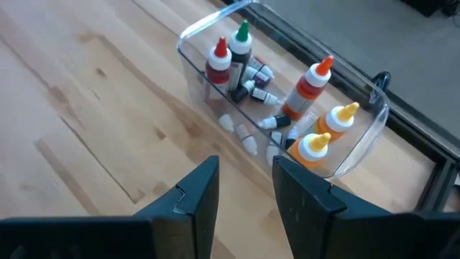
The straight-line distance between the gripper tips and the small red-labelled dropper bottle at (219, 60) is 0.198 meters.
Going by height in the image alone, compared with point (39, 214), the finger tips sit higher.
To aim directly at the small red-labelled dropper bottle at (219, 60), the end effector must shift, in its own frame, up.
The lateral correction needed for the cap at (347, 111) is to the right.
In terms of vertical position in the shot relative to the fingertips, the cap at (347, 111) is further up.
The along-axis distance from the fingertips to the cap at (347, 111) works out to 0.148 meters.
